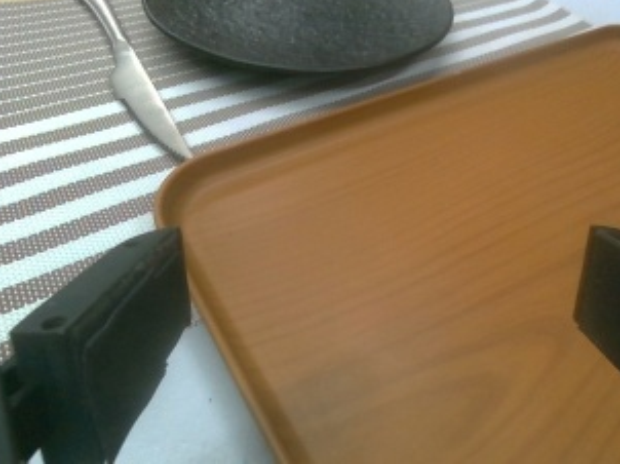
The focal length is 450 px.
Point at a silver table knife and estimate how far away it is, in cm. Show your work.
Position in the image: (134, 89)
Endpoints: (112, 80), (140, 64)
Size in pixels = sqrt((140 - 112)**2 + (80 - 64)**2) = 32 px
Real size ~ 1.9 cm
Distance from the camera = focal length * real size / size in pixels = 450 * 1.9 / 32 = 26.7 cm
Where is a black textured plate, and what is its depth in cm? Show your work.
Position in the image: (288, 21)
Endpoints: (152, 21), (450, 21)
Size in pixels = 450 - 152 = 298 px
Real size ~ 18.7 cm
Distance from the camera = focal length * real size / size in pixels = 450 * 18.7 / 298 = 28.2 cm
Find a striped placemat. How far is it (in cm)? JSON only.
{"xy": [44, 171], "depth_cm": 20.5}
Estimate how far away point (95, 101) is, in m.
0.24
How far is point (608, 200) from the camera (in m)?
0.22
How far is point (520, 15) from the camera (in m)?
0.36
